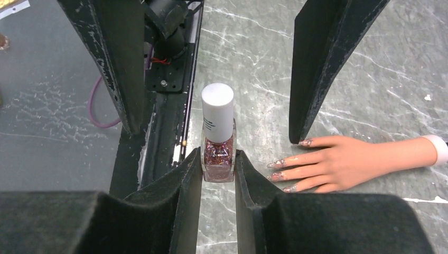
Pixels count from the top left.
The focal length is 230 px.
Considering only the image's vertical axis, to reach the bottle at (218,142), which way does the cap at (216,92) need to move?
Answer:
Down.
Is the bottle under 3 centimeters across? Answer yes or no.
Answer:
Yes.
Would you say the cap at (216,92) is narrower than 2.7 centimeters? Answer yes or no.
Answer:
Yes.
